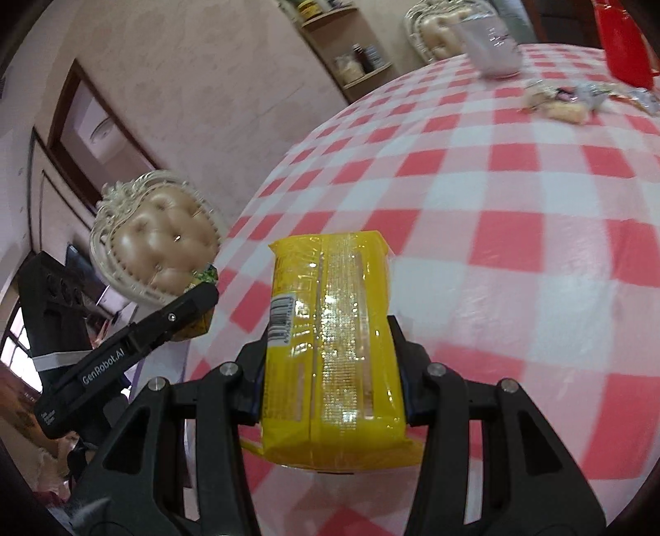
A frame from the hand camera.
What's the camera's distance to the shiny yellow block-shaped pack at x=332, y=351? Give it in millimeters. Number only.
86
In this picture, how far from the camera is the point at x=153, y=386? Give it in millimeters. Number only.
62
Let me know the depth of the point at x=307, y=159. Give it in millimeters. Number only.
508
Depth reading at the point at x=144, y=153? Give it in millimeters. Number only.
1055
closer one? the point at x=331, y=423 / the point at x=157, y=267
point at x=331, y=423
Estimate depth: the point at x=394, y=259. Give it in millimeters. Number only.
196
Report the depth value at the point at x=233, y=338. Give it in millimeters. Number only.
241
